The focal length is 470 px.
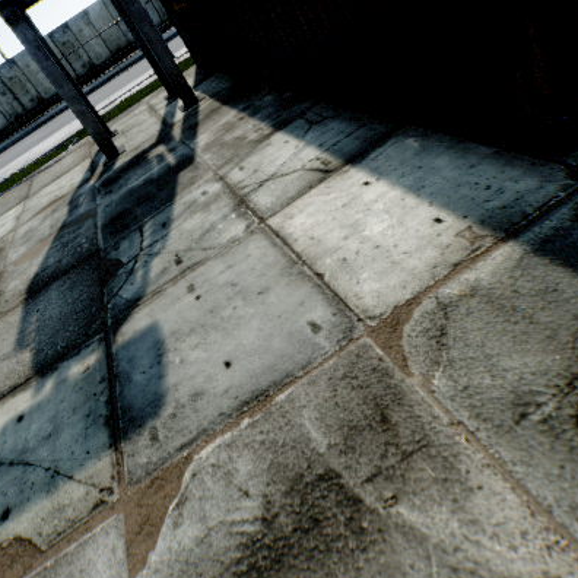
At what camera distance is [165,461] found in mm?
3221

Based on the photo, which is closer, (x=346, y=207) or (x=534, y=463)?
(x=534, y=463)

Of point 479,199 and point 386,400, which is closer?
point 386,400

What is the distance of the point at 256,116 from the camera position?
743cm

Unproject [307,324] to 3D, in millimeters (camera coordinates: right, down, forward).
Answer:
(115, 246, 3563)

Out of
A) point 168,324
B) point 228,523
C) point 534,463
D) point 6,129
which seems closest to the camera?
point 534,463

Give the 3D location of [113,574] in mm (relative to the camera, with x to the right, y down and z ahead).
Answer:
(-1037, 1639, 2811)

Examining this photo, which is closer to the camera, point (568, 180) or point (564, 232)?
point (564, 232)

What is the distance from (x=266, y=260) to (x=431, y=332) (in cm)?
177

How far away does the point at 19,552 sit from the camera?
3198 mm

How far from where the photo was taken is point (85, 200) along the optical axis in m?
8.43

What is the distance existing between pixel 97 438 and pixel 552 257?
11.3 ft

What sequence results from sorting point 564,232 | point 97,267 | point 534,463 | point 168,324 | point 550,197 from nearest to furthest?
point 534,463
point 564,232
point 550,197
point 168,324
point 97,267

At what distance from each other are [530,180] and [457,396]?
186cm

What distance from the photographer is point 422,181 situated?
419 cm

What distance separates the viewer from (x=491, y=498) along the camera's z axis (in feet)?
7.66

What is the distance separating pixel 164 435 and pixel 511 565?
2159 millimetres

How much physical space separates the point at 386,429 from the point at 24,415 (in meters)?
3.43

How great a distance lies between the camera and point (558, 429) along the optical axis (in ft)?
7.94

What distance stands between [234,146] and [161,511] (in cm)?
527

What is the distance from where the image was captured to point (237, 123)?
7607mm

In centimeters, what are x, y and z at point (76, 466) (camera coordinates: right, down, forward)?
(-163, 133, 354)

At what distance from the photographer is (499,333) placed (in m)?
2.87
